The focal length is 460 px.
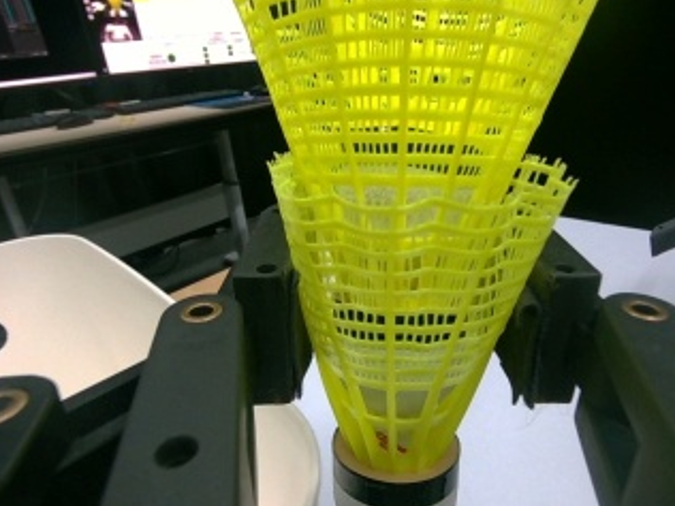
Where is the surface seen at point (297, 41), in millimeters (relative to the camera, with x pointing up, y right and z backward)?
(29, -5, -63)

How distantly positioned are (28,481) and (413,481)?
6.2 cm

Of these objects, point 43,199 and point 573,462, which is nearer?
point 573,462

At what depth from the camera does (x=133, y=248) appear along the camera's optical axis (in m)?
1.749

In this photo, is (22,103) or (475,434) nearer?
(475,434)

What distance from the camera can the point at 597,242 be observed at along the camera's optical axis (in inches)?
20.57

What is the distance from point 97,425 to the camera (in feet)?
0.230

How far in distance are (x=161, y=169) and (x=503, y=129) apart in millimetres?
1996

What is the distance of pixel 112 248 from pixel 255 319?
179.2 centimetres

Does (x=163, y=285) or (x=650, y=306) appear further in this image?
(x=163, y=285)

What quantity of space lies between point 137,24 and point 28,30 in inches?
12.14

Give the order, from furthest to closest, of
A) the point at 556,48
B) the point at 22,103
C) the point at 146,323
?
the point at 22,103
the point at 146,323
the point at 556,48

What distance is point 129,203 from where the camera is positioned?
1865 mm

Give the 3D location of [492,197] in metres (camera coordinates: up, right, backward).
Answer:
(0.008, 0.023, -0.069)

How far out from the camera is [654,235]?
1.074 ft

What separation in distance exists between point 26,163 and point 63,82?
25.42 inches

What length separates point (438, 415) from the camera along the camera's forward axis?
0.085 meters

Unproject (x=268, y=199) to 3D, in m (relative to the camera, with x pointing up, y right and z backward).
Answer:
(0.297, -0.382, -2.598)

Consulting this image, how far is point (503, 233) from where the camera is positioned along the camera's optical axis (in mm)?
72

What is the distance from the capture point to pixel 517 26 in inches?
2.33

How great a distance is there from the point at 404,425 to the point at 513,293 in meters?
0.031

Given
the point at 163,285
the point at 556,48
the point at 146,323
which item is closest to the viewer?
the point at 556,48

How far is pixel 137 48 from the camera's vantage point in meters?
1.558
